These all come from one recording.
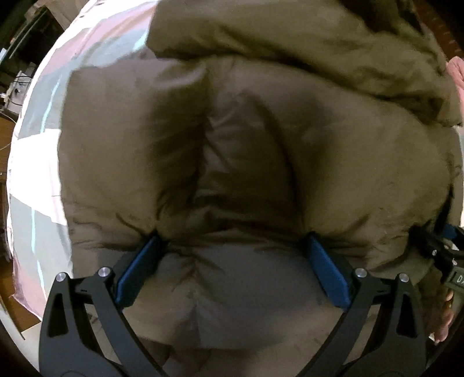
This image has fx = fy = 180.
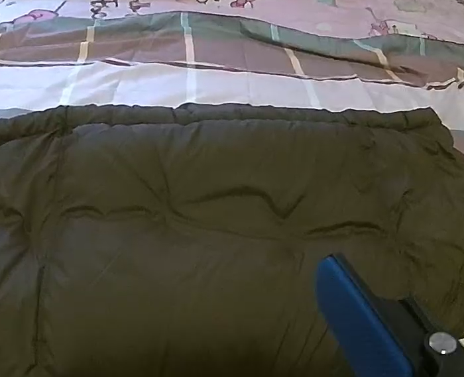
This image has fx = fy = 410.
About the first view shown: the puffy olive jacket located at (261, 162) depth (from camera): 8.8 centimetres
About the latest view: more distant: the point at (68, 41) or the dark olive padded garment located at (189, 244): the point at (68, 41)
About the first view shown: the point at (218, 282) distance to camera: 9.1 centimetres
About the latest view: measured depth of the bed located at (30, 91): 63.6 centimetres
